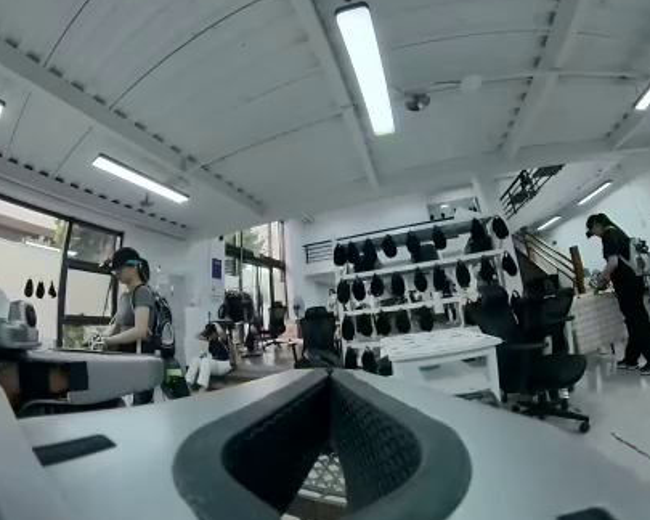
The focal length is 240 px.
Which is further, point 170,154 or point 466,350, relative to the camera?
point 170,154

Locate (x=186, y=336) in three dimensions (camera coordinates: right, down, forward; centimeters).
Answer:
(-249.3, 139.2, 398.8)

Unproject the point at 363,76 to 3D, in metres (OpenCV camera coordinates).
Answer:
(0.264, -1.266, 1.422)

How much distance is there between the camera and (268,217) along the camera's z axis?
4.048 m

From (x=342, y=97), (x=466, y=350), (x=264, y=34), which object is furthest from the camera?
(x=342, y=97)

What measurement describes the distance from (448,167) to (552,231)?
418.1 cm

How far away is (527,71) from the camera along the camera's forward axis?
141.8 cm

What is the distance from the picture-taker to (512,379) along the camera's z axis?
51.39 inches

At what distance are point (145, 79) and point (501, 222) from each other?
3604 mm

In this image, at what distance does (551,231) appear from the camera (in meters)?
4.622

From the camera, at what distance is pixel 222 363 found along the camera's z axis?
350.9 cm

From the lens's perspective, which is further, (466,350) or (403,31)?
(403,31)

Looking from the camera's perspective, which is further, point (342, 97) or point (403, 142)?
point (403, 142)

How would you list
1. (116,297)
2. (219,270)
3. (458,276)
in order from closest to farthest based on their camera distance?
(458,276) < (116,297) < (219,270)

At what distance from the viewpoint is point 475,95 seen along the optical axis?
74.15 inches

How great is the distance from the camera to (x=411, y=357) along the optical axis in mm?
1160

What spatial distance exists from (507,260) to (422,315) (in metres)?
1.072

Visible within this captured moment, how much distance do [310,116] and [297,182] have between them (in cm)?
130.9

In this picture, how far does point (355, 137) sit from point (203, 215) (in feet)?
10.617

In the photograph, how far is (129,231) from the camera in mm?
3703

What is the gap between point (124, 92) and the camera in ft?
4.821

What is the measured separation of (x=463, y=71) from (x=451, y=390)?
244.7cm

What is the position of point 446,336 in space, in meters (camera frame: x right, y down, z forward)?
(0.806, 0.510, 1.480)
